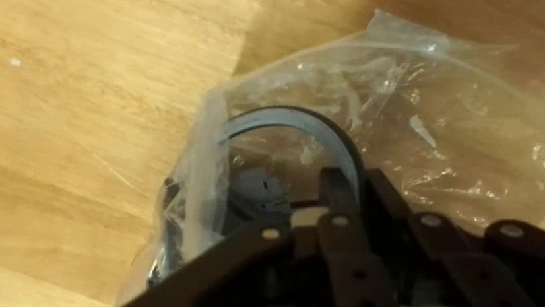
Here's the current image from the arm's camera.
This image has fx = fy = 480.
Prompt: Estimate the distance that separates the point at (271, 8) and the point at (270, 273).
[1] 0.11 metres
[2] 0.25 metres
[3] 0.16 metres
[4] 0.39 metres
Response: [3] 0.16 metres

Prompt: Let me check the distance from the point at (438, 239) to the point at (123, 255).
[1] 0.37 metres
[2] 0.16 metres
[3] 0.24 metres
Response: [3] 0.24 metres

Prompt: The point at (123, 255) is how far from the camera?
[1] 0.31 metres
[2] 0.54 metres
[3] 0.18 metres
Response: [1] 0.31 metres

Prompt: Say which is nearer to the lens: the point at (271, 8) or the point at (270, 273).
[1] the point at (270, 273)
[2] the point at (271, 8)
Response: [1] the point at (270, 273)

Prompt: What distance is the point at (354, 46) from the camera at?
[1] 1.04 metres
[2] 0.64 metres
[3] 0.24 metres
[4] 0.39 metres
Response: [3] 0.24 metres

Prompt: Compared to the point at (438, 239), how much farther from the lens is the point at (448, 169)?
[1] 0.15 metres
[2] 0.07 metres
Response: [1] 0.15 metres

